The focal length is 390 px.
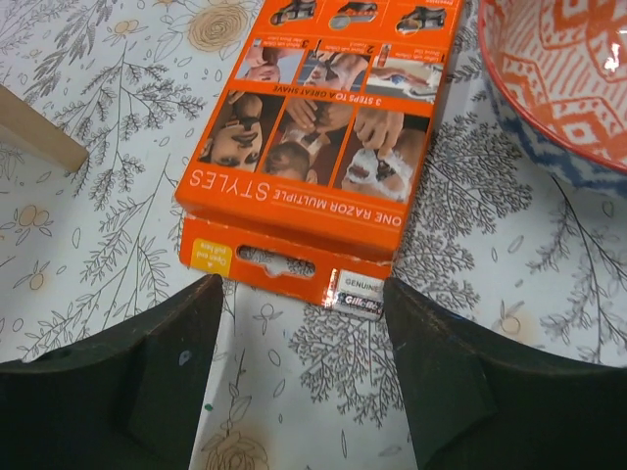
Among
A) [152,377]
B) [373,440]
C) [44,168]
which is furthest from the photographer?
[44,168]

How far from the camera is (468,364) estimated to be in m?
0.073

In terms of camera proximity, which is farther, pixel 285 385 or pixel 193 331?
pixel 285 385

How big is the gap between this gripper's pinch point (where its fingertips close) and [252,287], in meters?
0.032

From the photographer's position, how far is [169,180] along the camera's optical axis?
0.202m

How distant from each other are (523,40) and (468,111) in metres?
0.034

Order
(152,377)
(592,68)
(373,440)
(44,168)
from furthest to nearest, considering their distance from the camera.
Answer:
(44,168), (592,68), (373,440), (152,377)

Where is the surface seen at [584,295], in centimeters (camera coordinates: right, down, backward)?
(10.6, 2.1, -14.4)

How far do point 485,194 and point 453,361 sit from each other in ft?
0.350

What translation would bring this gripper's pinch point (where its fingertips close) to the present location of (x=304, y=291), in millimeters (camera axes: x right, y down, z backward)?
(1, 4, -12)

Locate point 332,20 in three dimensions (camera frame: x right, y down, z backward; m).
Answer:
(0.013, -0.107, -0.187)

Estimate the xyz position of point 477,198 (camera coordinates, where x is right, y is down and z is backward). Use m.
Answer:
(0.074, -0.017, -0.165)

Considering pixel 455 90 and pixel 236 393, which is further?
pixel 455 90

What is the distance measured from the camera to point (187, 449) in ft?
0.360

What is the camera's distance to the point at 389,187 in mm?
153

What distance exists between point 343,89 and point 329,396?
0.130 metres

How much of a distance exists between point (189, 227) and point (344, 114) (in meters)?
0.088

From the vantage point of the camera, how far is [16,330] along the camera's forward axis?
0.189 m

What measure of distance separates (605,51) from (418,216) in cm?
10.6

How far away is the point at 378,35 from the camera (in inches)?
6.99

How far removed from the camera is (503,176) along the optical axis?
16.6 centimetres

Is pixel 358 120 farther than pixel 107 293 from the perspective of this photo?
No

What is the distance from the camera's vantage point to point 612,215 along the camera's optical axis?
15.2 cm

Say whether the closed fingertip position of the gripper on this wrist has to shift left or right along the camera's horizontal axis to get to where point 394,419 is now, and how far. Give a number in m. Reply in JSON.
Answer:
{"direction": "right", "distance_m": 0.034}

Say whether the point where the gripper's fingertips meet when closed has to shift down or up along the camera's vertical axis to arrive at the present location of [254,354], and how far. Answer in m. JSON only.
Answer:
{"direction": "down", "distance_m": 0.031}

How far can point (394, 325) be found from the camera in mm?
132

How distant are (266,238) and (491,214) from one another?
0.317 ft
